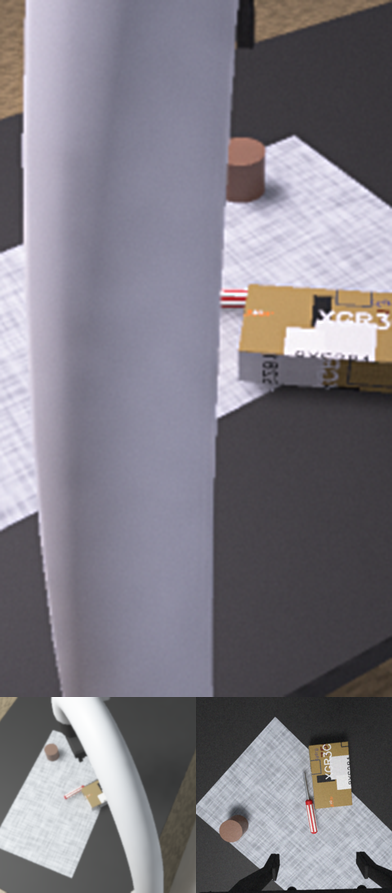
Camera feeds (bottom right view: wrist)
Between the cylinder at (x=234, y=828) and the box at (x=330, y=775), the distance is 0.210 meters.
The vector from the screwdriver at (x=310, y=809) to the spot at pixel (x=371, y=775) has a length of 0.145 meters.
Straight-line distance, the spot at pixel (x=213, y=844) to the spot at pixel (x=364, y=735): 0.393 meters.
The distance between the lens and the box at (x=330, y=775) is 0.337 meters.
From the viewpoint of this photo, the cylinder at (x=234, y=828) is 0.351 meters away.
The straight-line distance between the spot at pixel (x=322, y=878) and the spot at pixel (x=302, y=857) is 0.065 meters.
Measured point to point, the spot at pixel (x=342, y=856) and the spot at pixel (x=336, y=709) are 0.305 meters apart.
